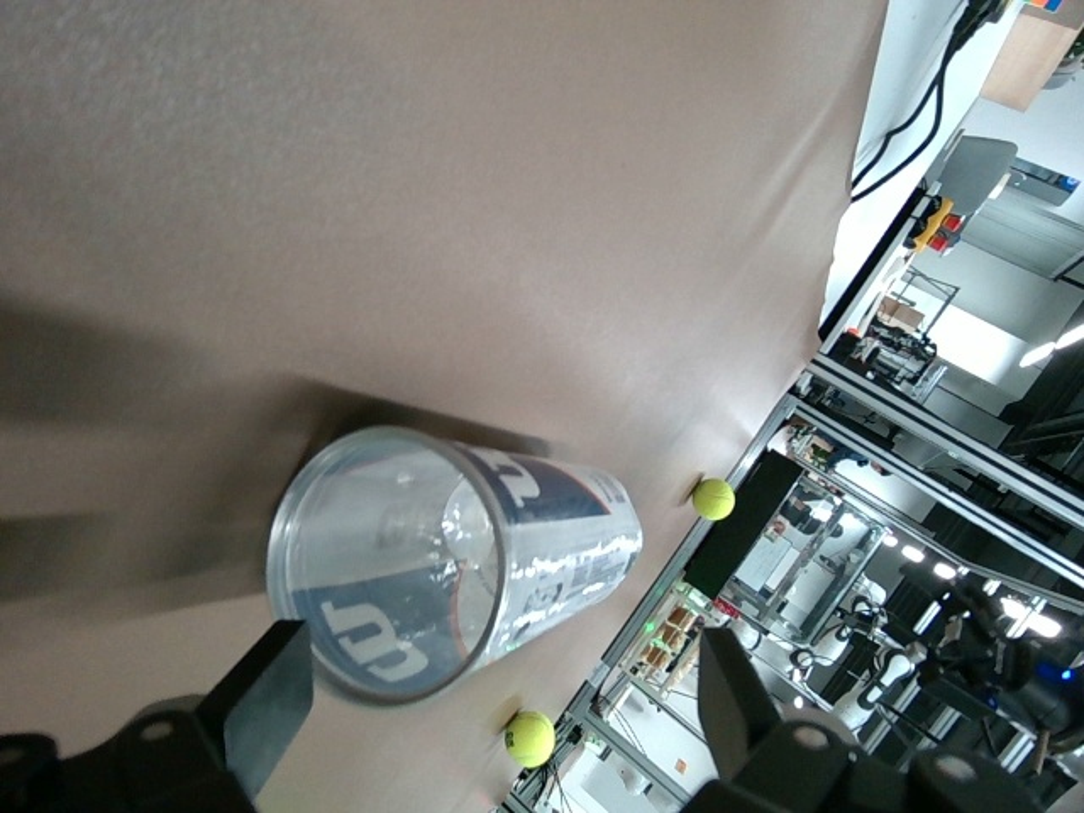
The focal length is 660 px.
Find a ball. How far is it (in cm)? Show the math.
Position in the image: (529, 735)
Endpoints: (505, 740), (554, 740)
Apparent size = 554 - 505 = 49 px
Actual size ≈ 6.6 cm
Depth = focal length × actual size / apparent size = 660 × 6.6 / 49 = 88.9 cm
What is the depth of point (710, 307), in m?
0.482
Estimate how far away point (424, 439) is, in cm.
20.1
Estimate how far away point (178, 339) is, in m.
0.134
